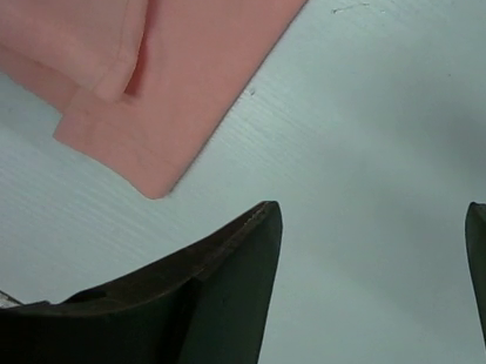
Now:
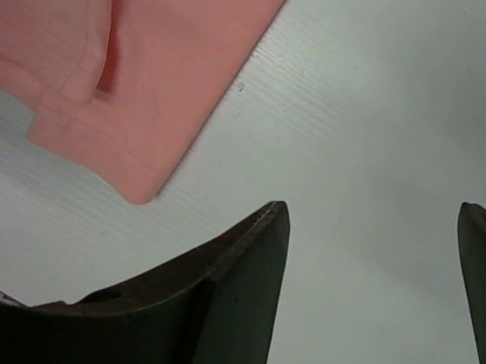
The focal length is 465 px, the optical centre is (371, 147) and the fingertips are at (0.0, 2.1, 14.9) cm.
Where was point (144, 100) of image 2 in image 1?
[166, 102]
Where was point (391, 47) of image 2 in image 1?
[384, 56]
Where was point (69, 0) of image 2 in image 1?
[109, 12]
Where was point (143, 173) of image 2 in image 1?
[160, 169]
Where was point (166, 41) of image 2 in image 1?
[190, 49]
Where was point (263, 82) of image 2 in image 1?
[273, 87]
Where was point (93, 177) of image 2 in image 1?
[111, 175]
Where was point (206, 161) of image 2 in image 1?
[218, 159]
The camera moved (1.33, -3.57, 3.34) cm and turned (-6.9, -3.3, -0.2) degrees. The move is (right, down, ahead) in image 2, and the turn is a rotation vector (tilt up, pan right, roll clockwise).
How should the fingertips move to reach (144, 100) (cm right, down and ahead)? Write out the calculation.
Same point in image 1: (166, 102)
Lens distortion: small
Without the rotation = (166, 102) rotated by (6.9, 3.3, 0.2) degrees = (194, 46)
Shift in y = 46 - 100 = -54 px
Pixels from centre = 46 - 147 = -101 px
Depth = (focal length * move down - pixels from centre * move ahead) / shift = (465 * (-3.57) - (-101) * 3.34) / (-54) = (-1660.05 - (-337.34)) / (-54) = -1322.71 / (-54) = 24.5 cm
Right of the camera = (x - centre x) * depth / focal length = (144 - 371) * 24.5 / 465 = -12.0 cm
Down from the camera = (y - centre y) * depth / focal length = (100 - 147) * 24.5 / 465 = -2.5 cm
Offset = (right, down, depth) - fingertips = (-12.0, -2.5, 24.5) - (0.0, 2.1, 14.9) = (-12.0, -4.6, 9.6) cm
Between the fingers? no
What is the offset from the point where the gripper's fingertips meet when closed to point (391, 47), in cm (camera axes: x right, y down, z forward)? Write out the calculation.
Same point in image 1: (384, 56)
Lens distortion: small
Without the rotation = (384, 56) rotated by (6.9, 3.3, 0.2) degrees = (412, -4)
Shift in y = -4 - 47 = -51 px
Pixels from centre = -4 - 147 = -151 px
Depth = (focal length * move down - pixels from centre * move ahead) / shift = (465 * (-3.57) - (-151) * 3.34) / (-51) = (-1660.05 - (-504.34)) / (-51) = -1155.71 / (-51) = 22.7 cm
Right of the camera = (x - centre x) * depth / focal length = (391 - 371) * 22.7 / 465 = 1.0 cm
Down from the camera = (y - centre y) * depth / focal length = (47 - 147) * 22.7 / 465 = -4.9 cm
Offset = (right, down, depth) - fingertips = (1.0, -4.9, 22.7) - (0.0, 2.1, 14.9) = (1.0, -7.0, 7.8) cm
Between the fingers? no
